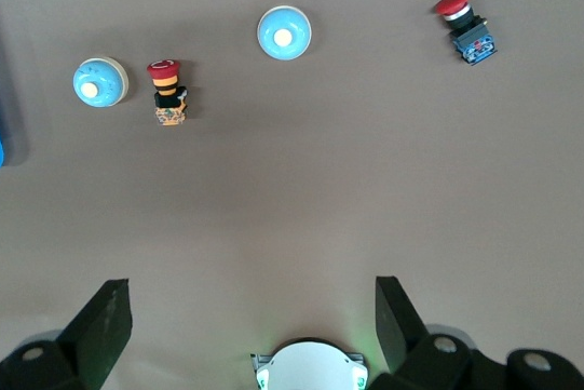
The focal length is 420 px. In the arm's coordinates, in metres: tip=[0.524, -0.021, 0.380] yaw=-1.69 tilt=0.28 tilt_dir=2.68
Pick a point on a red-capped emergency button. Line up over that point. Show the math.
Red-capped emergency button: at (453, 2)
Where the gripper would land: (296, 68)
Offset right in the picture ~ 0.172 m
Offset up in the picture ~ 0.081 m
Picture right, in the arm's axes = (cos(yaw), sin(yaw)) = (cos(-1.69), sin(-1.69)) = (-0.119, -0.993)
Picture up, in the arm's axes = (-sin(yaw), cos(yaw)) = (0.993, -0.119)
Move = offset right * picture right + offset up * picture up = 0.172 * (-0.119, -0.993) + 0.081 * (0.993, -0.119) = (0.060, -0.180) m
Goal = tip + move = (0.524, -0.021) + (0.060, -0.180) = (0.584, -0.201) m
Distance to move = sqrt(0.060**2 + (-0.180)**2) = 0.190 m
Lined up before moving (within 0.02 m)? 0.190 >= 0.02, so no
